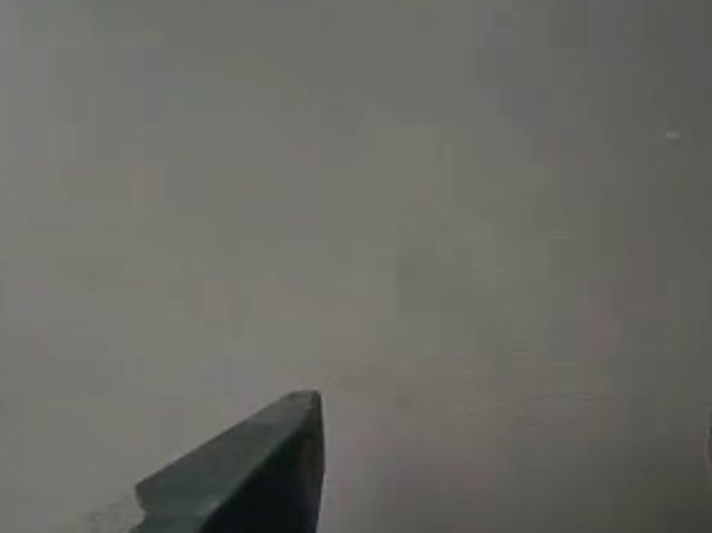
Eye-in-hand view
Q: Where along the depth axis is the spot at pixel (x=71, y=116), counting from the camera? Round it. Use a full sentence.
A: From the viewpoint of this photo, the spot at pixel (x=71, y=116) is 19 centimeters away.
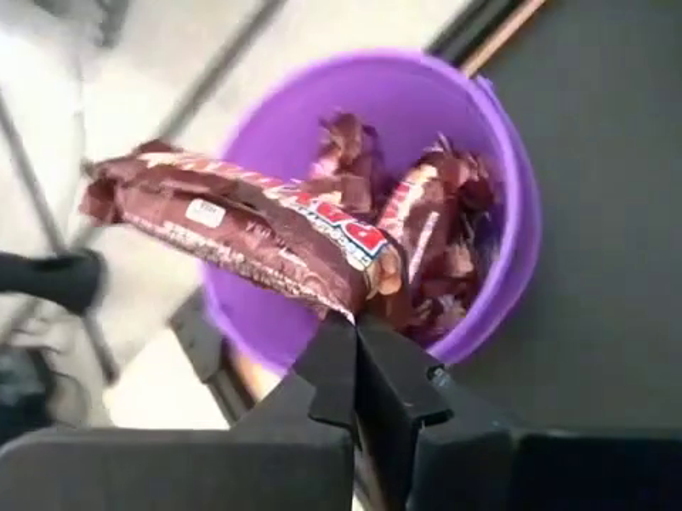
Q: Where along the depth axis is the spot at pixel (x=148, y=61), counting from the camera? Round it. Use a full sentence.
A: From the viewpoint of this photo, the spot at pixel (x=148, y=61) is 178 centimeters away.
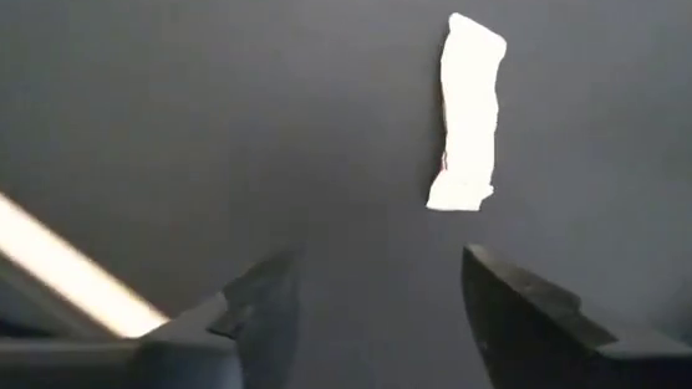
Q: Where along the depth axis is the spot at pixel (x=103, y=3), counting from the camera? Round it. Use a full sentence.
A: From the viewpoint of this photo, the spot at pixel (x=103, y=3) is 18 centimeters away.
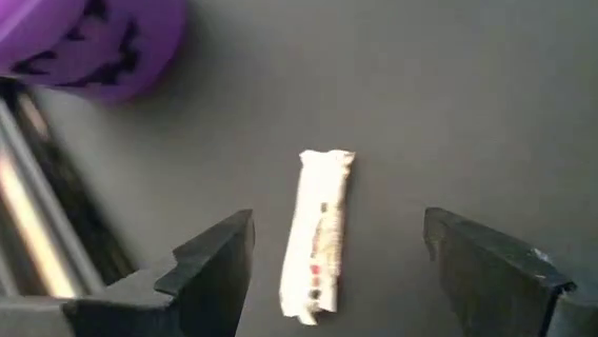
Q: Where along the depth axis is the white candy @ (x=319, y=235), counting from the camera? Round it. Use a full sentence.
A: From the viewpoint of this photo, the white candy @ (x=319, y=235) is 15 centimeters away.
